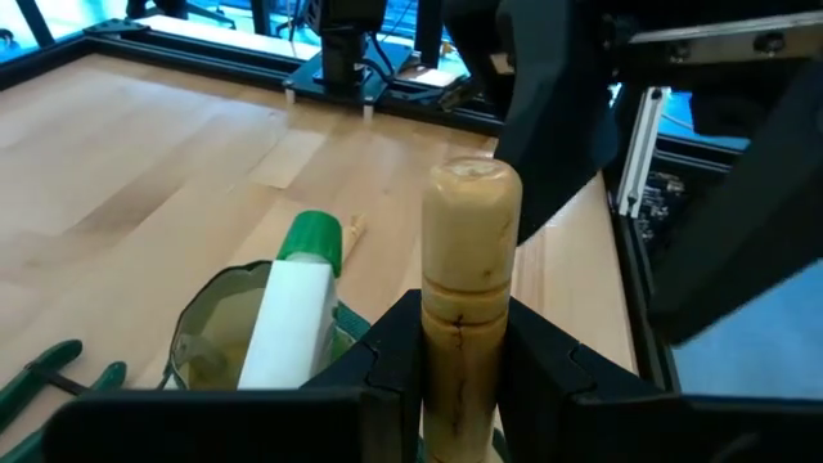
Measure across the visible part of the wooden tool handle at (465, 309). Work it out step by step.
Real span ≈ 1.6 cm
Endpoints: (420, 309), (508, 310)
Span in the image = √((508 - 420)² + (310 - 309)²) = 88 px
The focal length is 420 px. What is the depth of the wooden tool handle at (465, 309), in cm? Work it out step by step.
Distance = focal length · real span / span in the image = 420 · 1.6 / 88 = 7.6 cm
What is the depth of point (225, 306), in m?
0.12
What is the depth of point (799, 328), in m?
1.42
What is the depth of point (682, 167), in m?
0.51
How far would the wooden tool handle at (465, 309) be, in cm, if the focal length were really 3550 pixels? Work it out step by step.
Distance = focal length · real span / span in the image = 3550 · 1.6 / 88 = 64.5 cm
